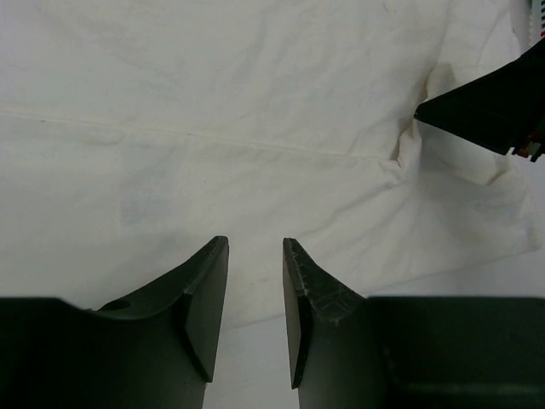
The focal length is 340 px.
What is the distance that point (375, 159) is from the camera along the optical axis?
29.7 centimetres

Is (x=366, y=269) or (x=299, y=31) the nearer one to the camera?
(x=299, y=31)

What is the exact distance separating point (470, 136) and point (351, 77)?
0.109m

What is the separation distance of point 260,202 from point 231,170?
31 millimetres

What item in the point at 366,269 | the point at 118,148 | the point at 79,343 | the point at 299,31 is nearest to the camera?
the point at 79,343

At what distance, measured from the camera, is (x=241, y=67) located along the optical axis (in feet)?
0.759

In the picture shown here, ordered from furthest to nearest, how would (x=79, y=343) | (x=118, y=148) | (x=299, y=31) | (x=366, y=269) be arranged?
(x=366, y=269) → (x=299, y=31) → (x=118, y=148) → (x=79, y=343)

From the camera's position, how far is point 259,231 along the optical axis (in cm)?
23.7

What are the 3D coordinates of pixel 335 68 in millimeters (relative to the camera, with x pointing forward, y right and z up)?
(274, 57, 115)

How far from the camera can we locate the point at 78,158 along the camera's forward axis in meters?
0.181

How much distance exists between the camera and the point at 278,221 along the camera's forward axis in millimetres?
244

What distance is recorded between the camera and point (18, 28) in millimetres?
168

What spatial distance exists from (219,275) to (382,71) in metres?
0.269

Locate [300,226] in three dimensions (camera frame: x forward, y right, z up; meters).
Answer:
(0.254, 0.026, -0.014)

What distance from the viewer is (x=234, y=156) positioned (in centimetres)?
22.7

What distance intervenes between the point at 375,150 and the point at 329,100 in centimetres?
6.4

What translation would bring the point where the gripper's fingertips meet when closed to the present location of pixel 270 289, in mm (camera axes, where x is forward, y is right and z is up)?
(91, 8, -42)

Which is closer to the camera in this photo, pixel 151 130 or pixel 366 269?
pixel 151 130

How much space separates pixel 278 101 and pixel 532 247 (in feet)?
1.412

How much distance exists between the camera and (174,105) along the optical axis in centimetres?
20.7

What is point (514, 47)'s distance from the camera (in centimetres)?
42.9

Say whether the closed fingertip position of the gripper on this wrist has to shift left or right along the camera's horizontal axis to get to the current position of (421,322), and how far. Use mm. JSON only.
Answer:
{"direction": "right", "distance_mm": 21}

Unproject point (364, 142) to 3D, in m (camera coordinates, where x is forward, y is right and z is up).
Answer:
(0.291, 0.086, 0.057)

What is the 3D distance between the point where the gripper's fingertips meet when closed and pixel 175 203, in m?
0.079

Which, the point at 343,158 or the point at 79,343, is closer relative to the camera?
the point at 79,343

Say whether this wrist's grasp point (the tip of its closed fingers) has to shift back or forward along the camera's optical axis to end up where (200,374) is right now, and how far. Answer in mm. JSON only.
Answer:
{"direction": "back", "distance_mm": 63}

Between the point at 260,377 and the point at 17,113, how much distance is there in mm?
218
